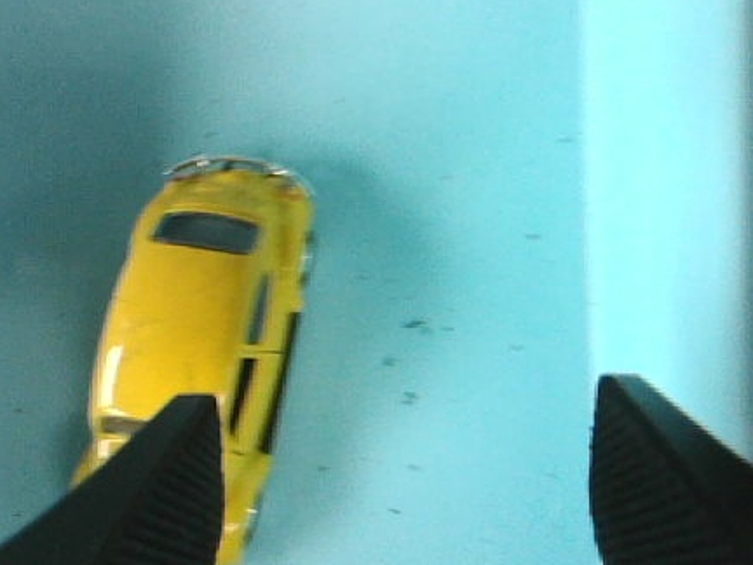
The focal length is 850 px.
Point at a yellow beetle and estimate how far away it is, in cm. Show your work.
Location: (210, 288)
Endpoints: (102, 338), (285, 375)
Apparent size = sqrt((285 - 102)**2 + (375 - 338)**2) = 187 px
Actual size ~ 4.8 cm
Distance = focal length * actual size / apparent size = 850 * 4.8 / 187 = 21.8 cm
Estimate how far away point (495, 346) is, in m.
0.236
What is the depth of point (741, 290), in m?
0.236
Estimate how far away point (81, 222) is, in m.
0.247
